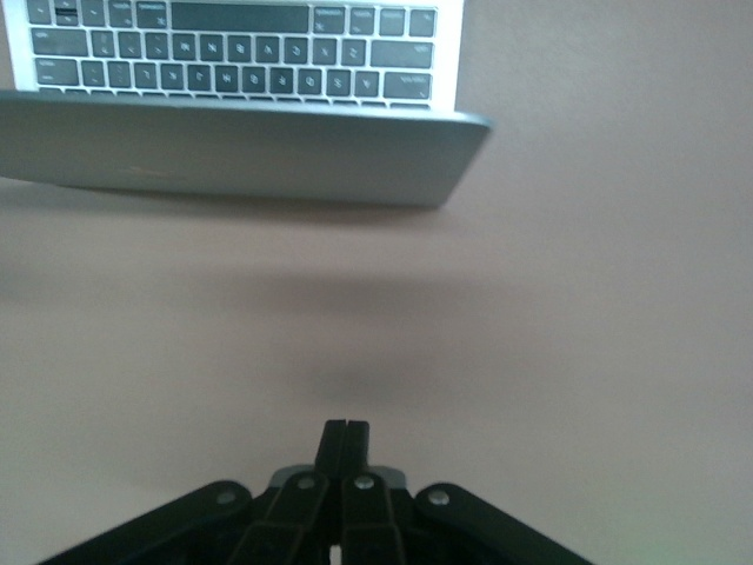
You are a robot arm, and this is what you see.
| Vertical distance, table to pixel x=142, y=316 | 0 cm |
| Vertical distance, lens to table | 32 cm |
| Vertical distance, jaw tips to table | 18 cm |
